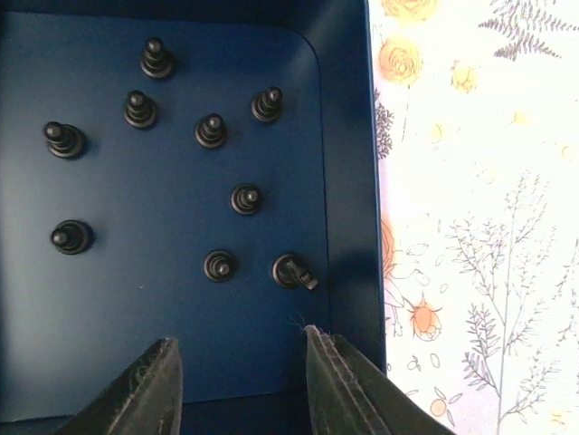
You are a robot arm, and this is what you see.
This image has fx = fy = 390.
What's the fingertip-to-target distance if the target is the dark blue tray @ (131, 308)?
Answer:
0.102 metres
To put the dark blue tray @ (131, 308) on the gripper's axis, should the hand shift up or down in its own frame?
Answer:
down
